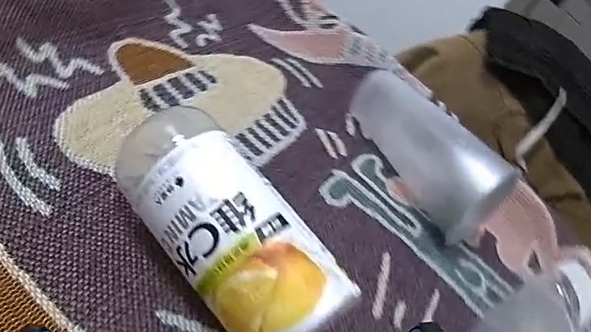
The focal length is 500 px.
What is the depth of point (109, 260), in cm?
24.4
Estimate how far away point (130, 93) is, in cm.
33.2
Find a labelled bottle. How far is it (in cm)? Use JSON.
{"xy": [258, 266], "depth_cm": 21.1}
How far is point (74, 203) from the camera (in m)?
0.26
